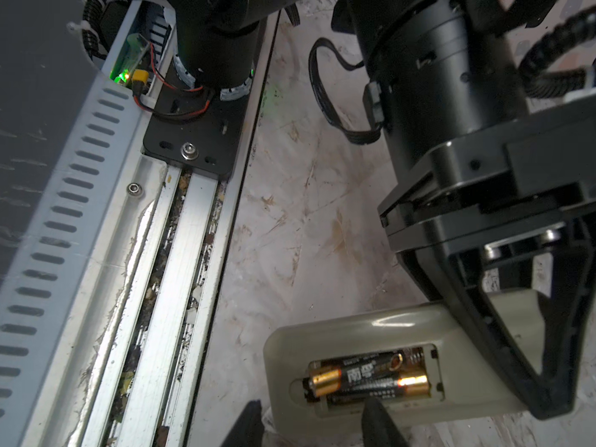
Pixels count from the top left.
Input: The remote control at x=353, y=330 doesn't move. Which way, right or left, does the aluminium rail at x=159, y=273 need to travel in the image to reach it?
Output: right
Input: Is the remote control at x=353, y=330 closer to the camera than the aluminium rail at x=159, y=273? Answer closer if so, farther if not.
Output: closer
